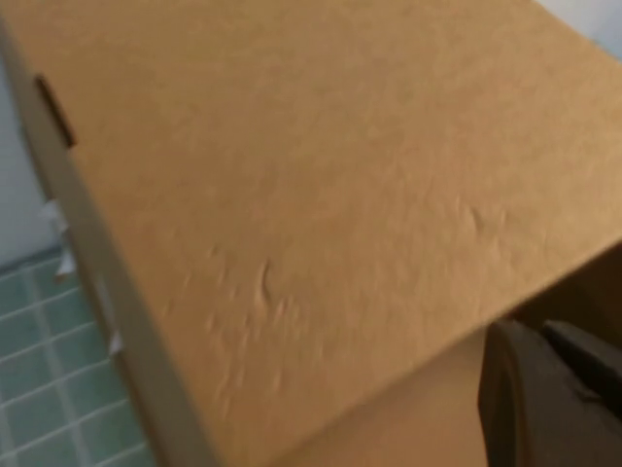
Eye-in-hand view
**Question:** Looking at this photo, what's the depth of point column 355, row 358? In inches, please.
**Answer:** 7.8 inches

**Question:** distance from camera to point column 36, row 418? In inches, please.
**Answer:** 17.8 inches

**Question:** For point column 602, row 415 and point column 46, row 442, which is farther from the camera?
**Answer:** Point column 46, row 442

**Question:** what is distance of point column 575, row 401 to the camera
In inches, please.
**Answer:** 3.4 inches

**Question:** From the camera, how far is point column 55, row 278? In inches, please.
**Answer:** 20.9 inches

